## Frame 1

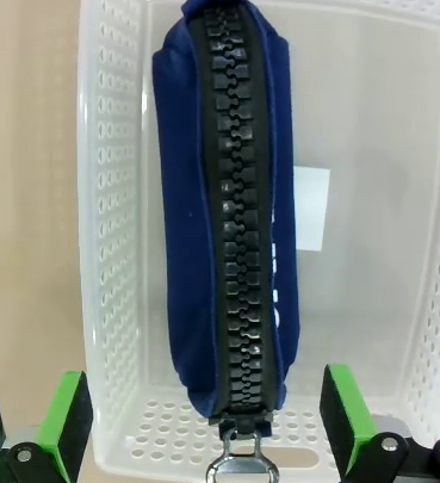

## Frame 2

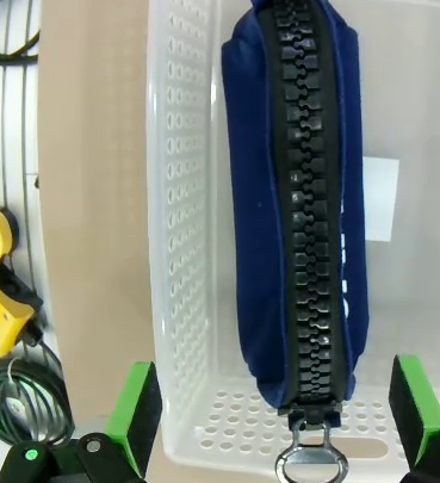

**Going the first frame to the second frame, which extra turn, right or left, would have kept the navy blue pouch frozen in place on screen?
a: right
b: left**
a

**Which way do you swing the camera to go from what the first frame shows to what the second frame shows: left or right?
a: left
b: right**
a

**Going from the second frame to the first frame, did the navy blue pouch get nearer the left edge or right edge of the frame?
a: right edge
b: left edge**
b

